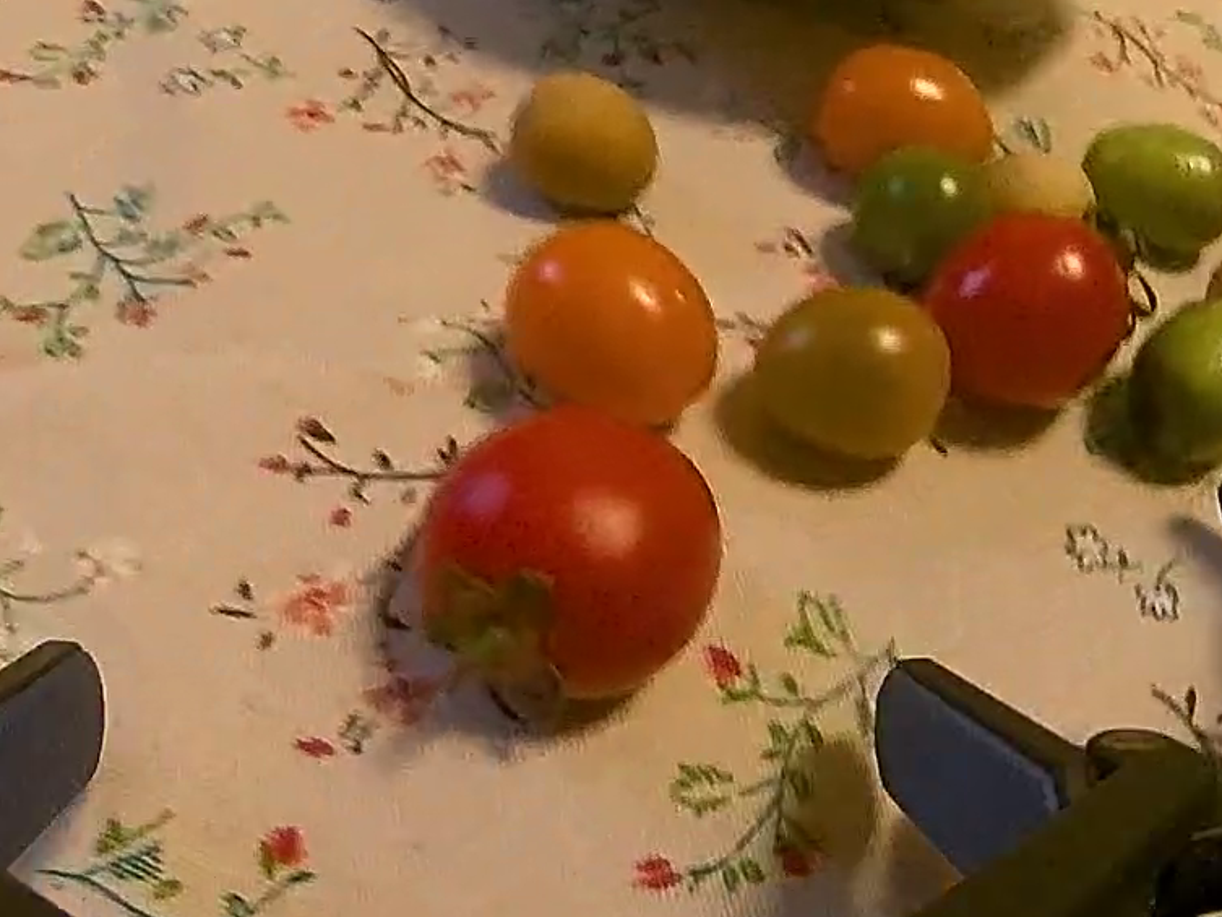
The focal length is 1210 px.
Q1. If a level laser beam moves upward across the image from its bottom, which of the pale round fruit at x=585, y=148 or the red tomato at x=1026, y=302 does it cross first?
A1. the red tomato

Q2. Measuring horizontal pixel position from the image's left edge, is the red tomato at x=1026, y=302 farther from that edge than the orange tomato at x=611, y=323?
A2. yes

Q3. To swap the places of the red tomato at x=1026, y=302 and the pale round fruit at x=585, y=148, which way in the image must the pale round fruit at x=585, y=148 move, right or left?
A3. right

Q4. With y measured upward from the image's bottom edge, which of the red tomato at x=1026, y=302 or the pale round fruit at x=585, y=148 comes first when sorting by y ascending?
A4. the red tomato

